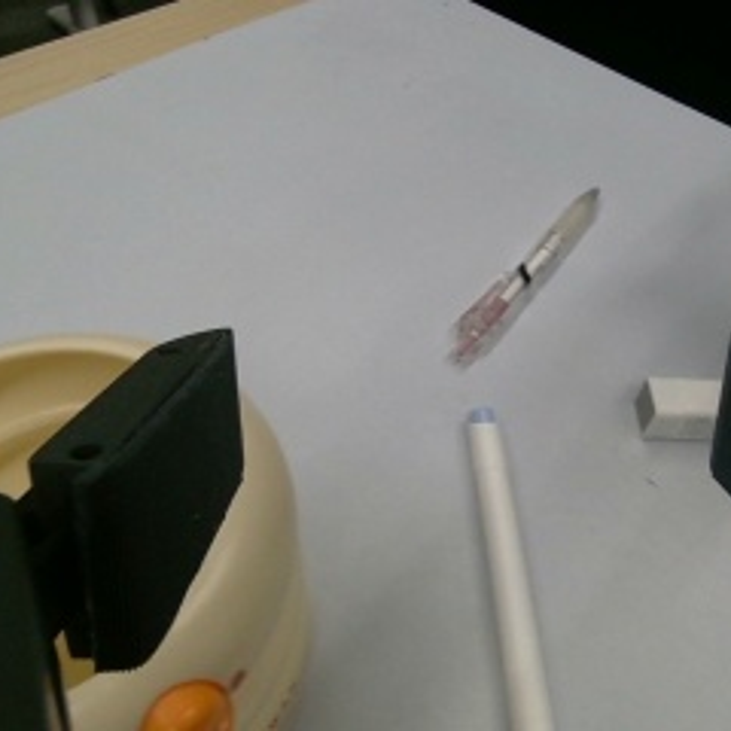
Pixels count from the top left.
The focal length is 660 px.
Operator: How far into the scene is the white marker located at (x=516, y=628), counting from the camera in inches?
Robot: 8.5 inches
